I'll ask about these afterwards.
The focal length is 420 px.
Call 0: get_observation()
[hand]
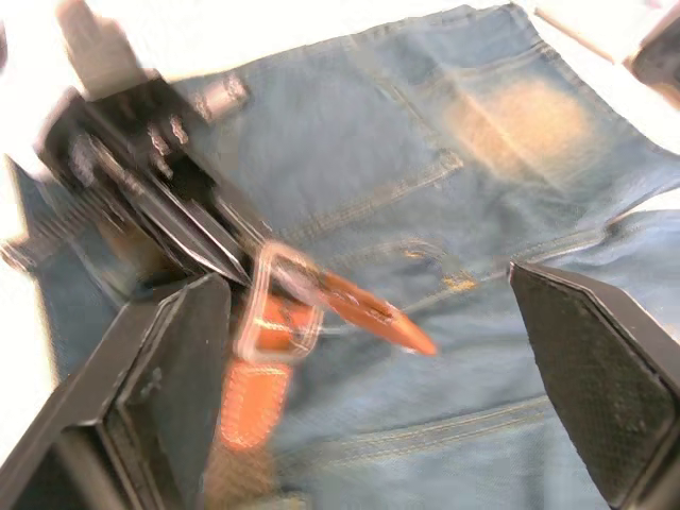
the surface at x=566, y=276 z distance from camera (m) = 0.085
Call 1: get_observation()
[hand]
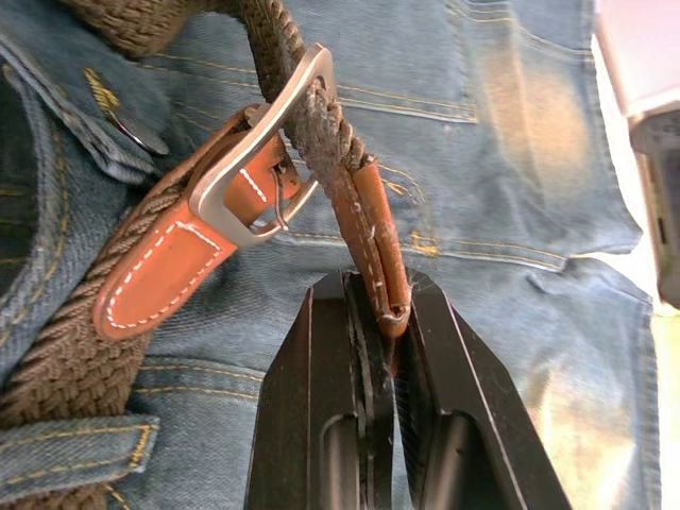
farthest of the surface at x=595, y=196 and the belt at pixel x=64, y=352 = surface at x=595, y=196
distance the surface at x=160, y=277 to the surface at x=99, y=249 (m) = 0.014
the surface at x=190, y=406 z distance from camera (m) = 0.127
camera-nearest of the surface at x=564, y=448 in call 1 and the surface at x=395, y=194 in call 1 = surface at x=395, y=194 in call 1
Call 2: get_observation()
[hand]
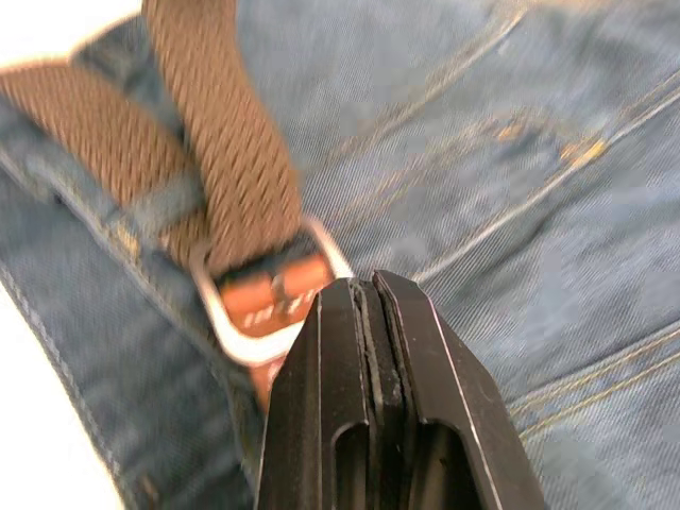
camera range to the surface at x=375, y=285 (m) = 0.085
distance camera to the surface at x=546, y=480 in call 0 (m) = 0.208
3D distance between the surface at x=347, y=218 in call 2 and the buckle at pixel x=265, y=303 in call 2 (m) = 0.052
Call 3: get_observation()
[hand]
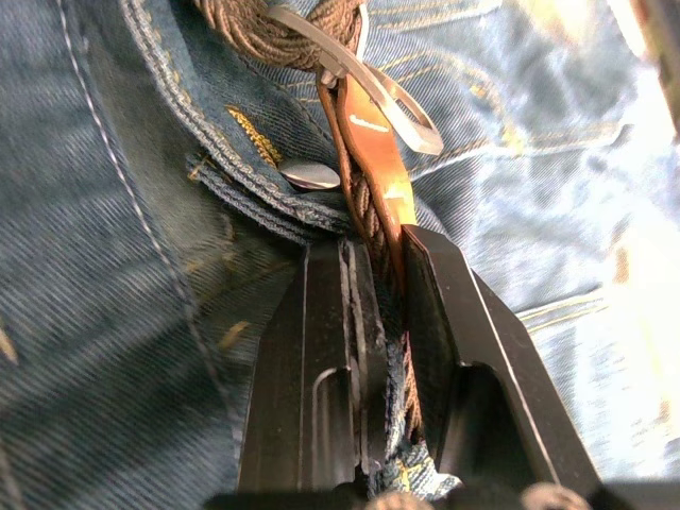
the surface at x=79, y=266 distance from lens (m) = 0.083
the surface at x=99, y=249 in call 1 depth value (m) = 0.087
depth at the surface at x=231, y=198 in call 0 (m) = 0.157
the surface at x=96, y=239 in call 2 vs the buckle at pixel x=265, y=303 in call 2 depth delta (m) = 0.023
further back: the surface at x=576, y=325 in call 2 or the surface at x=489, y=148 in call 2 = surface at x=489, y=148 in call 2
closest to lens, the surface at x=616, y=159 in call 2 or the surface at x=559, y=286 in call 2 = surface at x=559, y=286 in call 2
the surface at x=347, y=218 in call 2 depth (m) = 0.150
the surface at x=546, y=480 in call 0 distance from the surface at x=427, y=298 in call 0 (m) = 0.108
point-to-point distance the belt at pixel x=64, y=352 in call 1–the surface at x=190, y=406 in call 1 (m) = 0.052
